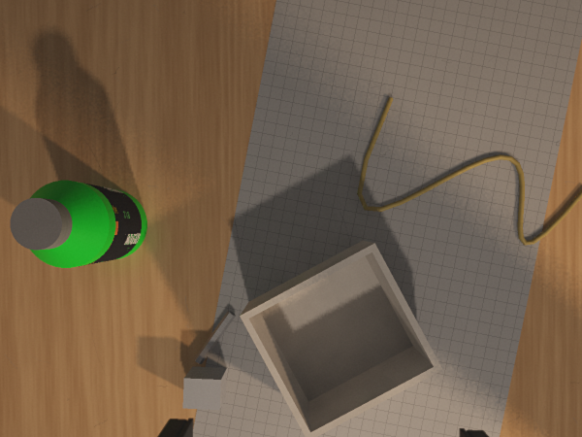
- what is distance of pixel (518, 428) to the camera
In centimeters, please. Round it. Answer in JSON.
- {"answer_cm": 39}
- what is distance of the bottle @ (79, 223) to the camera
In centimeters, please. Round it. Answer in JSON.
- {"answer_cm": 30}
- what is distance of the bin @ (339, 339) to the camera
In centimeters, please. Round it. Answer in JSON.
- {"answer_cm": 39}
- what is distance of pixel (574, 402) to the camera
In centimeters, please. Round it. Answer in JSON.
- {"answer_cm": 39}
- what is distance of pixel (417, 252) to the camera
In centimeters, please. Round it. Answer in JSON.
- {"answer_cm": 40}
- what is distance of pixel (115, 231) to the camera
In centimeters, please. Round it. Answer in JSON.
- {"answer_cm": 33}
- Find the depth of pixel (165, 186). In centimeters, please. Round it. Answer in JSON.
- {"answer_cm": 40}
- Can you measure pixel (389, 212) to the bin @ (339, 339)? In centimeters, please. Round it. Answer in JSON.
- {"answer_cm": 11}
